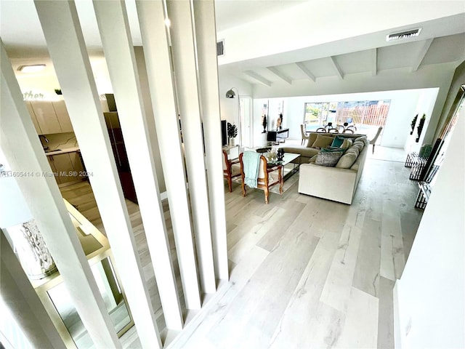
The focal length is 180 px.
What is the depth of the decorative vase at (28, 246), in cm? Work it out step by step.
Edges: (19, 224), (44, 277)
Actual size ≈ 31.2 cm
Size in the image = √((44 − 19)² + (277 − 224)²) = 59 px
Depth = focal length × actual size ÷ size in the image = 180 × 31.2 ÷ 59 = 95.2 cm
